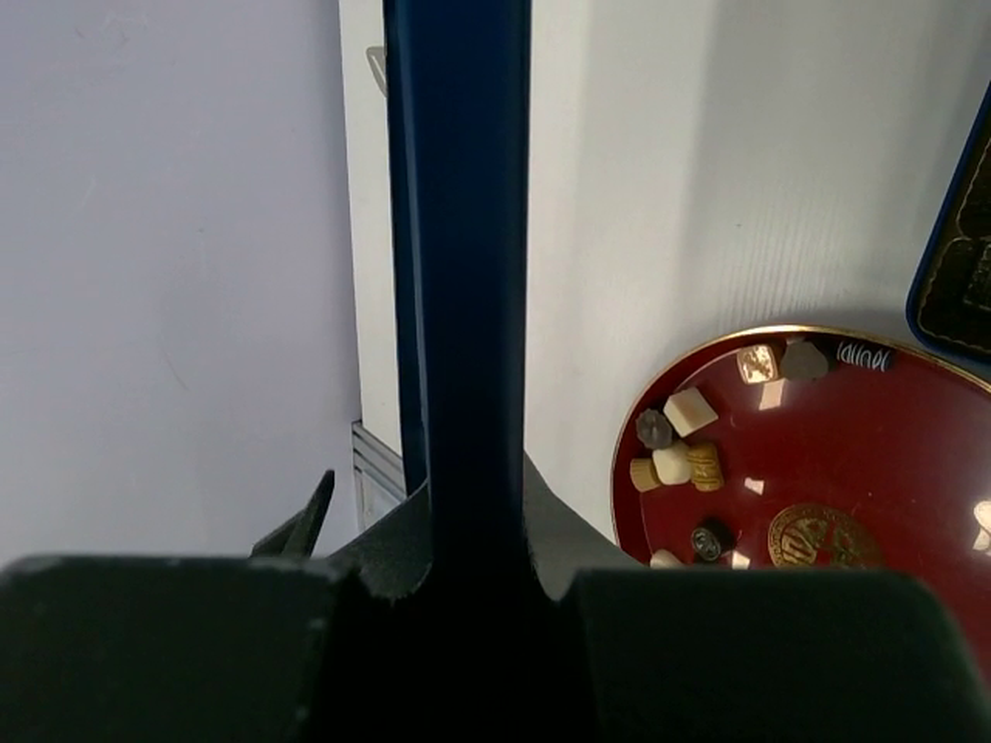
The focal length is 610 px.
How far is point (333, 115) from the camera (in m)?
0.718
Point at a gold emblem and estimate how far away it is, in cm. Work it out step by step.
Location: (810, 533)
Edge pixels: (768, 534), (870, 536)
Apparent size = sqrt((870 - 768)^2 + (536 - 534)^2) = 102 px
Actual size: about 6.1 cm
Distance from the camera = focal length * actual size / apparent size = 610 * 6.1 / 102 = 36.5 cm
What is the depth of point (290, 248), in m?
0.739
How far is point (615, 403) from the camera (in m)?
0.481
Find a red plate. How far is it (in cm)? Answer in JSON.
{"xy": [869, 455], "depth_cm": 33.9}
